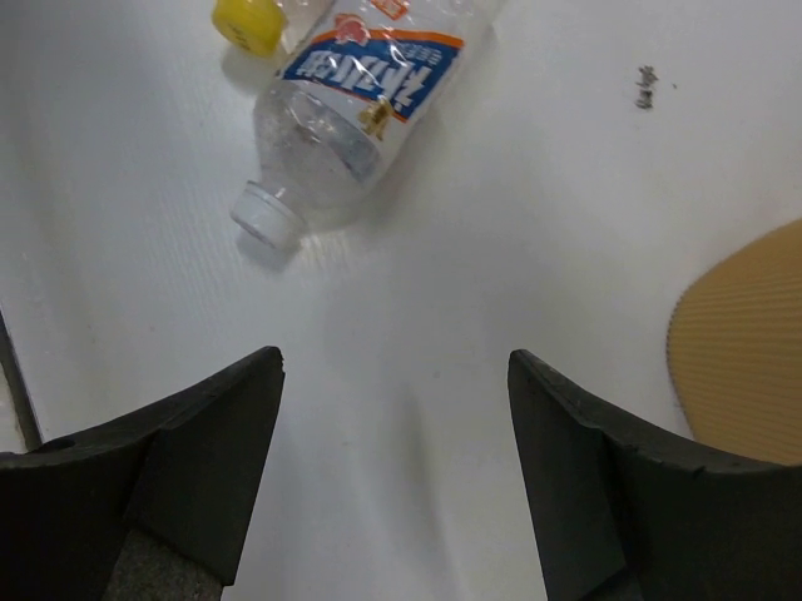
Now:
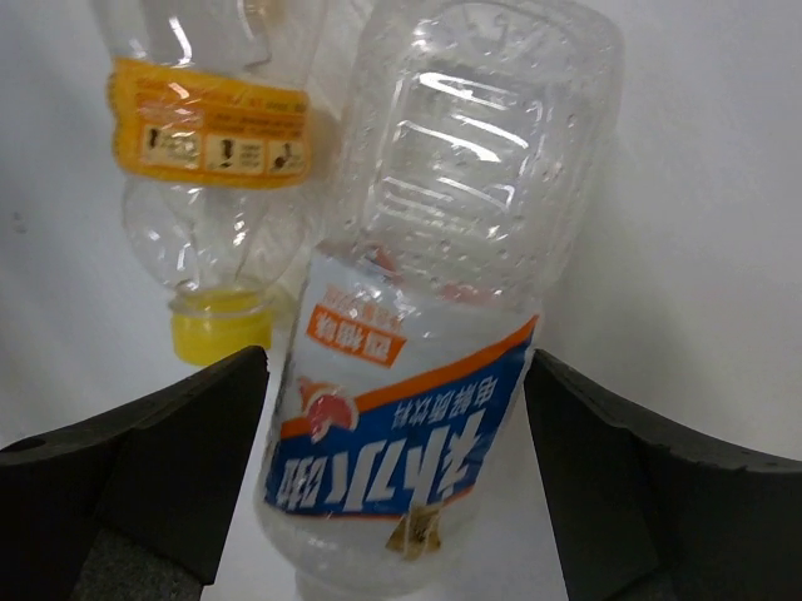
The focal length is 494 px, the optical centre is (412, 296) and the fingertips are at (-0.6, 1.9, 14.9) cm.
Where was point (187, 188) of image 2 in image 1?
out of view
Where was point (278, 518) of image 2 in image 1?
[292, 85]
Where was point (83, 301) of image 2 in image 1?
out of view
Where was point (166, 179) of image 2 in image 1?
out of view
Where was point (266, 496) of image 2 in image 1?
[285, 74]
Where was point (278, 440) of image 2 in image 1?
[307, 45]
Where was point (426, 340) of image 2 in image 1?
[418, 15]
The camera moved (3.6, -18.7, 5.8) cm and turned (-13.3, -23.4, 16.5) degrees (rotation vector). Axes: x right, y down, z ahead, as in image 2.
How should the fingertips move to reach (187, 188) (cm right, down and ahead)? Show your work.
Same point in image 1: out of view, so can't triangulate
Depth by eye ≈ 13.5 cm
Right of the camera = (x - centre x) × depth / focal length = (187 - 412) × 13.5 / 494 = -6.1 cm
Down from the camera = (y - centre y) × depth / focal length = (188 - 296) × 13.5 / 494 = -3.0 cm
Offset = (right, down, depth) - fingertips = (-6.1, -3.0, 13.5) - (-0.6, 1.9, 14.9) = (-5.5, -4.9, -1.4) cm
Is that point where the fingertips would close? no
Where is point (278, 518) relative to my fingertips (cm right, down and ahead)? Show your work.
Same point in image 1: (292, 85)
Lens distortion: small
With the camera's turn undone = (292, 85) rotated by (13.3, 23.4, -16.5) degrees = (415, -36)
Parallax in y = -36 - 518 = -554 px
Pixels from centre = -36 - 296 = -332 px
Depth = (focal length × move down - pixels from centre × move ahead) / parallax = (494 × (-18.7) - (-332) × 5.8) / (-554) = (-9237.8 - (-1925.6)) / (-554) = -7312.2 / (-554) = 13.2 cm
Right of the camera = (x - centre x) × depth / focal length = (278 - 412) × 13.2 / 494 = -3.6 cm
Down from the camera = (y - centre y) × depth / focal length = (518 - 296) × 13.2 / 494 = 5.9 cm
Offset = (right, down, depth) - fingertips = (-3.6, 5.9, 13.2) - (-0.6, 1.9, 14.9) = (-3.0, 4.0, -1.7) cm
Is that point where the fingertips would close? maybe
